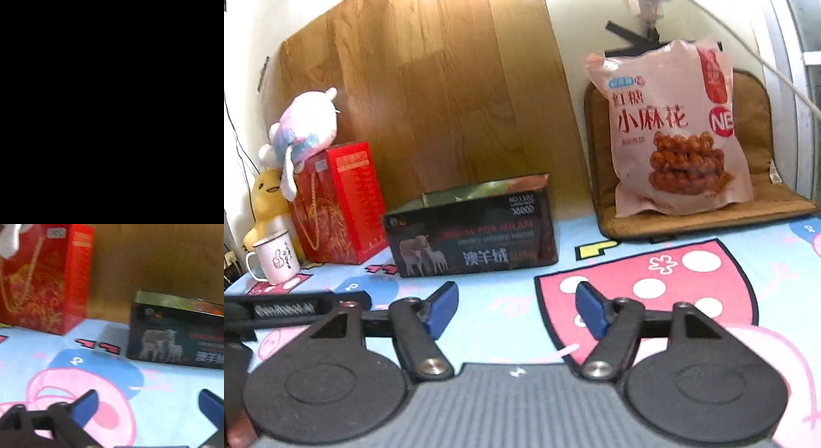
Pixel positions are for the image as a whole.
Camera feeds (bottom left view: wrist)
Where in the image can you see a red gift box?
[41, 277]

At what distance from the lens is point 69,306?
0.336 m

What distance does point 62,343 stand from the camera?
30.9 centimetres

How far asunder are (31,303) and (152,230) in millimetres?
276

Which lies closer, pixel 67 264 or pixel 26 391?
pixel 26 391

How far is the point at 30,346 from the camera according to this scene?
29.2 cm

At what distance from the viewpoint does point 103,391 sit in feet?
0.695

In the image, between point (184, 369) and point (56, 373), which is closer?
point (56, 373)

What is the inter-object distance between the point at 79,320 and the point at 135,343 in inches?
6.37

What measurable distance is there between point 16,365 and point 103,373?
0.397 ft

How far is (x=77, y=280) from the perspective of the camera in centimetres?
33.8

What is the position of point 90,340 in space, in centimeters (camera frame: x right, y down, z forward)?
(-3.7, 0.7, 32.7)

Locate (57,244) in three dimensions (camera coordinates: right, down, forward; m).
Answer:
(-0.093, -0.146, 0.282)

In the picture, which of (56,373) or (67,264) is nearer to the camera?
(56,373)

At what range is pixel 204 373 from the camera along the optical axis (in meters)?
0.254

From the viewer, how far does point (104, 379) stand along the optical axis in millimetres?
232

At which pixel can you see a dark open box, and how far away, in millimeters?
[192,338], 254 millimeters

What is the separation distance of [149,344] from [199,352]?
2.95 inches

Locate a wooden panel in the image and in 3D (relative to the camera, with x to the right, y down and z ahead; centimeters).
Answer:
(167, 232), at (10.4, -21.4, 34.9)

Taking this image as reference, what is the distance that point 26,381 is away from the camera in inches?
8.48
